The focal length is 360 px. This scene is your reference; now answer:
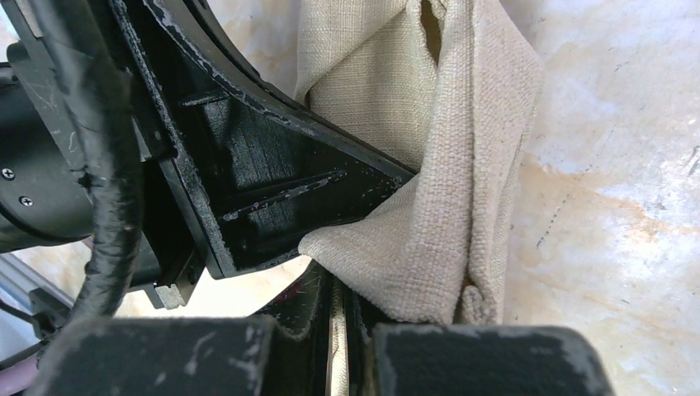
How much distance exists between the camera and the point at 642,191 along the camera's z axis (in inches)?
4.65

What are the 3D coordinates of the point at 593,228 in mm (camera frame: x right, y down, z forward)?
(88, 10, 128)

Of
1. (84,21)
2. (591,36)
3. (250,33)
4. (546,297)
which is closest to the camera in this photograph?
(84,21)

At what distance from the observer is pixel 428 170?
0.303ft

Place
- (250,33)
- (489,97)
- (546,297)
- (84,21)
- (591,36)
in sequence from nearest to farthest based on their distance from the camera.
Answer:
(84,21) → (489,97) → (591,36) → (546,297) → (250,33)

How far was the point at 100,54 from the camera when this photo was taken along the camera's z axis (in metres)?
0.07

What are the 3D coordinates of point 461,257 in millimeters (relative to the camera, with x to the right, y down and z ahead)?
(27, 14, 86)

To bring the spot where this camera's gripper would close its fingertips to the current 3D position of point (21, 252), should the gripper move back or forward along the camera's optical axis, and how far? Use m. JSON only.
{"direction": "forward", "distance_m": 0.258}

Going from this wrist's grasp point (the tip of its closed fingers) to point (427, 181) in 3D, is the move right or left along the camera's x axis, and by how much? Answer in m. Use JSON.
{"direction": "right", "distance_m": 0.024}

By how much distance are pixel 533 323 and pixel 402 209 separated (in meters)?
0.09

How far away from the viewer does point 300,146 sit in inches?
4.92

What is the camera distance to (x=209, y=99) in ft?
0.36

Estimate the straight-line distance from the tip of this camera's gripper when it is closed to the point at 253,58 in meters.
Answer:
0.11

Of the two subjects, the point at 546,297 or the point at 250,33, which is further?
the point at 250,33

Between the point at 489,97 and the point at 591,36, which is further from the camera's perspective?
the point at 591,36

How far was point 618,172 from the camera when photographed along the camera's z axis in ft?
0.39

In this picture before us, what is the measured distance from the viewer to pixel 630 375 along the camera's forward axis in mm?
136

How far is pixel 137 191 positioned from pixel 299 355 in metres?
0.07

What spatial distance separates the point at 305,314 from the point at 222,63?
77 millimetres

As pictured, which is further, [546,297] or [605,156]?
[546,297]

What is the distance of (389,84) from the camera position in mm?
137

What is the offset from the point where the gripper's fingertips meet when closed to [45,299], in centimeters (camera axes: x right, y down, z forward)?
(-33.5, 9.0, 24.4)

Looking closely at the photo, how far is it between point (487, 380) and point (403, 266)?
5.4 centimetres

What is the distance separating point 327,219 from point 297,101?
0.168 feet

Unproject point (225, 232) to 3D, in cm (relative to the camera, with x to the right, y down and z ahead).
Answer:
(-4.3, 1.1, 12.2)

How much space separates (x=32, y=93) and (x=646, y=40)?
0.17 meters

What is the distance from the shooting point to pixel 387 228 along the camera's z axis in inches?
4.13
